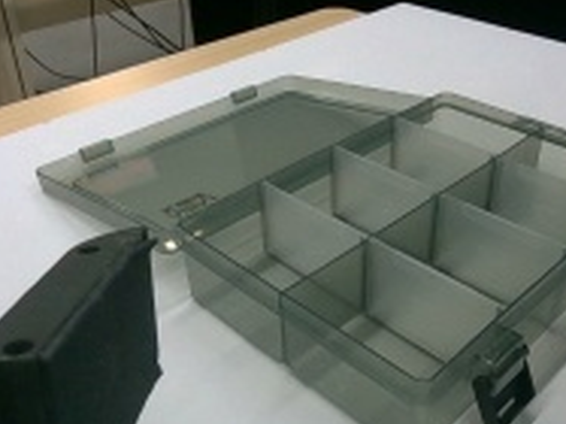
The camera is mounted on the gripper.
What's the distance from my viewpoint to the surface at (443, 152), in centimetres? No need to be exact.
34
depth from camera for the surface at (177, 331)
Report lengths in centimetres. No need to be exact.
28
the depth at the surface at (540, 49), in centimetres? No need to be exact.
56
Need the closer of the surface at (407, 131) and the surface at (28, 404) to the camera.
surface at (28, 404)
